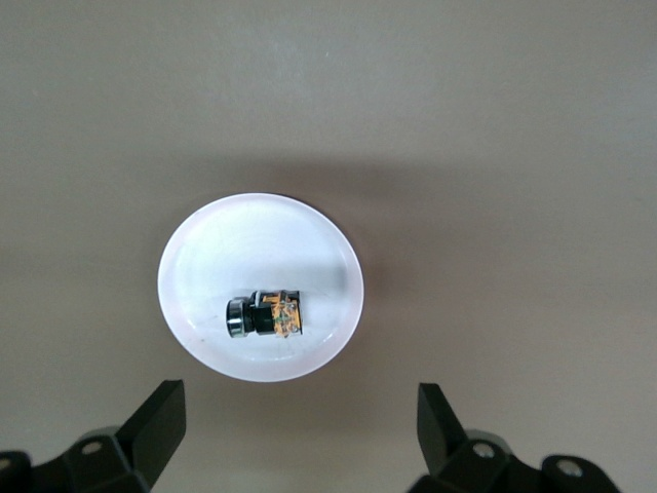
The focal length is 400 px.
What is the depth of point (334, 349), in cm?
37.8
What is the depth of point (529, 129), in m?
0.339
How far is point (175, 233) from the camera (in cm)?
33.6
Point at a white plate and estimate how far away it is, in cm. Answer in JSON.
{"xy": [244, 243], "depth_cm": 36.1}
